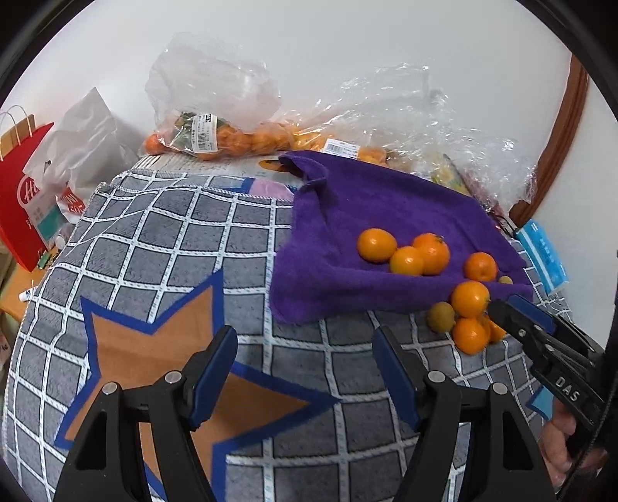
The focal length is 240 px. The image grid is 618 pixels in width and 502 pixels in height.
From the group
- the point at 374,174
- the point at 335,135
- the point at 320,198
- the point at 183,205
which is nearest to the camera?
the point at 183,205

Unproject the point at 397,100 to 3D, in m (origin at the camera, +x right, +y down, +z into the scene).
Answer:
(0.160, -0.290, 0.312)

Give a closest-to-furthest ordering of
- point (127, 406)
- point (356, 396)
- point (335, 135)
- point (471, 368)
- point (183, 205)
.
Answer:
point (127, 406) < point (356, 396) < point (471, 368) < point (183, 205) < point (335, 135)

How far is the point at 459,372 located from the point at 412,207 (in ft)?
0.79

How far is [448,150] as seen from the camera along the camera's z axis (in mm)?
346

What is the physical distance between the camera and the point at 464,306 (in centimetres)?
16.4

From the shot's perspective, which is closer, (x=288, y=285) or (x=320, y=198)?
(x=288, y=285)

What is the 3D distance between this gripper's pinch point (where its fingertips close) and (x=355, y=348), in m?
0.05

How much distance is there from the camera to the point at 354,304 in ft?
0.58

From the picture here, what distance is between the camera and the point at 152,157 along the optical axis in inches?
11.37

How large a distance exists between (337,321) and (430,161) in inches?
13.77

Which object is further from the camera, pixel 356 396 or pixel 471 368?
pixel 471 368

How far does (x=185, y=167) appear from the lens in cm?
27.7

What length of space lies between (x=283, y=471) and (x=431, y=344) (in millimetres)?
156

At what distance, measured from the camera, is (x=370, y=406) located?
0.13 m

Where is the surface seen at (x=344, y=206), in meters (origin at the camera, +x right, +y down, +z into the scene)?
(0.047, -0.074, 0.276)

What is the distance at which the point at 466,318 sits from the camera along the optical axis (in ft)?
0.56

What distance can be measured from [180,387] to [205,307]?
0.10 meters

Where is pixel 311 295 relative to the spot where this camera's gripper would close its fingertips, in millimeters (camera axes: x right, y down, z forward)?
(4, -16, 29)

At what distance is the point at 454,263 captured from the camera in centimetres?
25.6

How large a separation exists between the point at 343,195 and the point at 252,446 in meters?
0.28

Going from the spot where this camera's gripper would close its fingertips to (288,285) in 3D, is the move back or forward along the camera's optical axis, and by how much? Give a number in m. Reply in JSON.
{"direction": "forward", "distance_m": 0.023}

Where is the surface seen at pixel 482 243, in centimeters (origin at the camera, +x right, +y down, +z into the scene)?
(28.9, -4.1, 30.8)

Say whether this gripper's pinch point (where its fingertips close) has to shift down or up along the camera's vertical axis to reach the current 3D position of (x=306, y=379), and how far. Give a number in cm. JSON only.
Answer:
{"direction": "down", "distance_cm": 3.5}

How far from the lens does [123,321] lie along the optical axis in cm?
13.3

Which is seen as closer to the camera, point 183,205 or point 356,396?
point 356,396

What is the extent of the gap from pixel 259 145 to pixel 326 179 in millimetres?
170
